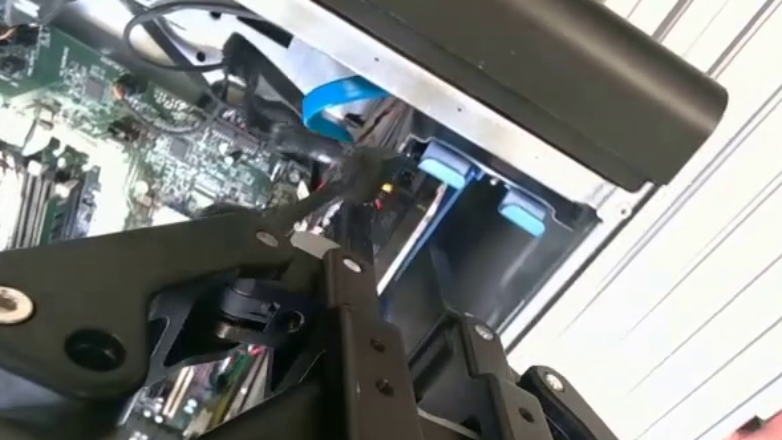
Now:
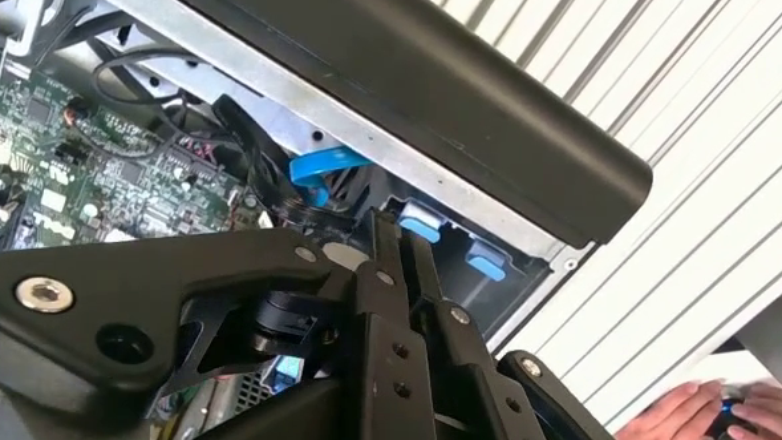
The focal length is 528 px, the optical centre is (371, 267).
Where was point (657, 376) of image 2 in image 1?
[762, 386]
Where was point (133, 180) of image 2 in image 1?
[181, 156]
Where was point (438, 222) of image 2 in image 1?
[465, 166]
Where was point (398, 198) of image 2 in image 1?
[420, 139]
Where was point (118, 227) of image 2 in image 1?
[168, 205]
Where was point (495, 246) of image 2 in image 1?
[534, 195]
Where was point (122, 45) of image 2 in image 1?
[148, 0]
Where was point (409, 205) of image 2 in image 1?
[431, 146]
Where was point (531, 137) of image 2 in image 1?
[567, 51]
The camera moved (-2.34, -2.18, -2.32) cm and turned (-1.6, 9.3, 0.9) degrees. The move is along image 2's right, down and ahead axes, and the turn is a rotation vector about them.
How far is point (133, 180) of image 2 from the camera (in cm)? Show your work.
Same point in image 1: (181, 156)
Lens distortion: small
Without the rotation = (181, 156) rotated by (1.6, -9.3, -0.9) degrees = (73, 135)
Parallax in x = 73 - 133 = -60 px
Pixels from centre = 73 - 371 = -298 px
Depth = (focal length * move right - pixels from centre * move ahead) / parallax = (528 * (-2.34) - (-298) * (-2.32)) / (-60) = (-1235.52 - 691.36) / (-60) = -1926.88 / (-60) = 32.1 cm
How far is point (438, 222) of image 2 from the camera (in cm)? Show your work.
Same point in image 1: (465, 166)
Lens distortion: small
Without the rotation = (465, 166) rotated by (1.6, -9.3, -0.9) degrees = (377, 151)
Parallax in y = 151 - 222 = -71 px
Pixels from centre = 151 - 267 = -116 px
Depth = (focal length * move down - pixels from centre * move ahead) / parallax = (528 * (-2.18) - (-116) * (-2.32)) / (-71) = (-1151.04 - 269.12) / (-71) = -1420.16 / (-71) = 20.0 cm
